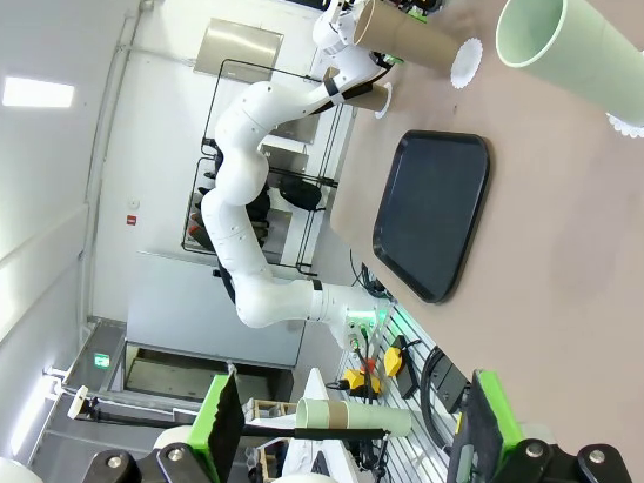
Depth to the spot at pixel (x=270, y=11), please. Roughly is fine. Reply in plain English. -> In this image, the depth of the spot at pixel (x=270, y=11) is roughly 4.2m.
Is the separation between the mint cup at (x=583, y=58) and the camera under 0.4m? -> yes
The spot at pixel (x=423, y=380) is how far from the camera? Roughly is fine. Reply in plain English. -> Looking through the camera, the spot at pixel (x=423, y=380) is about 0.8m away.
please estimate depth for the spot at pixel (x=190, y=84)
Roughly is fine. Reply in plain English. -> The camera sees the spot at pixel (x=190, y=84) at a depth of 4.2m.
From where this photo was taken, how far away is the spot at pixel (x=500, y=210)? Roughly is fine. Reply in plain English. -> The camera sees the spot at pixel (x=500, y=210) at a depth of 0.5m.
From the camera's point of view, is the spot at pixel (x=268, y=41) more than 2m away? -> yes
